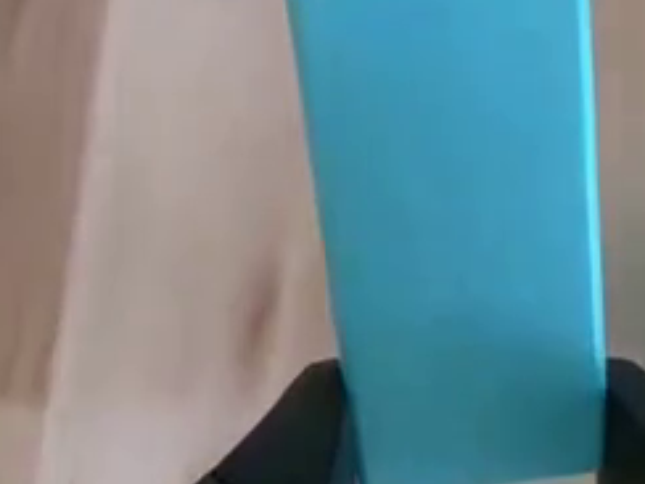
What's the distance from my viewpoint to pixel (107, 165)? Depth: 18.0 centimetres.
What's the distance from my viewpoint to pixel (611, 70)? Depth: 18.4 centimetres.
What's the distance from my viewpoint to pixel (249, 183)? Depth: 18.2 centimetres.
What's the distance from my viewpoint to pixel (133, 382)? Depth: 18.3 centimetres.
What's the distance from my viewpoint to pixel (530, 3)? Depth: 8.1 centimetres.
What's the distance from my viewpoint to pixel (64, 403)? Depth: 18.2 centimetres.
